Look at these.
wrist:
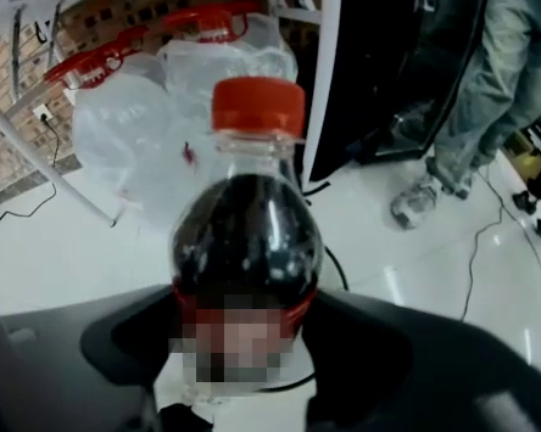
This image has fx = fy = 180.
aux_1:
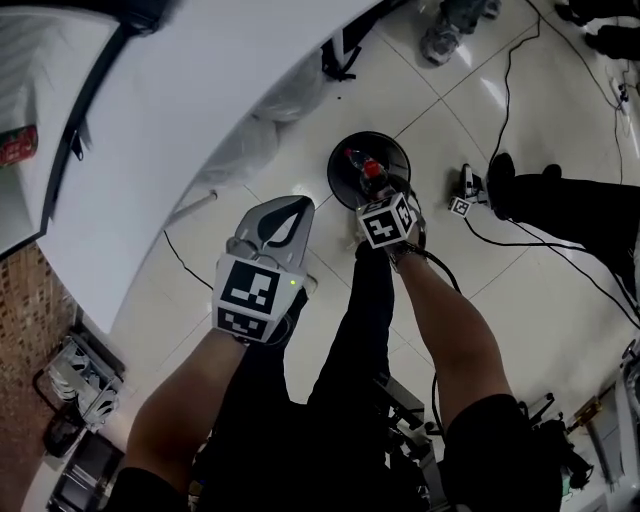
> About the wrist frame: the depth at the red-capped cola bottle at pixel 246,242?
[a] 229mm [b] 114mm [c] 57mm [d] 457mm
c
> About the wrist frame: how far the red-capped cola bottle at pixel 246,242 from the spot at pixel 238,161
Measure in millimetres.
28mm.
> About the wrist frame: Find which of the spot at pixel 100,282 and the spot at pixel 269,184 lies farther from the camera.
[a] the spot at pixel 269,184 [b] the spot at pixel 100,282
b
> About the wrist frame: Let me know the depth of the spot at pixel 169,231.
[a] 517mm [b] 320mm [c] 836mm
a
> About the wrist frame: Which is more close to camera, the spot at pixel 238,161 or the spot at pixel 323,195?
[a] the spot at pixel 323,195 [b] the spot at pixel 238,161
b
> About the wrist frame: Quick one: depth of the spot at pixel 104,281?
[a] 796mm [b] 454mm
b
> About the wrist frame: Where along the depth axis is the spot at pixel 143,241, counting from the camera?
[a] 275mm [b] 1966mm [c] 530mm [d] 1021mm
c
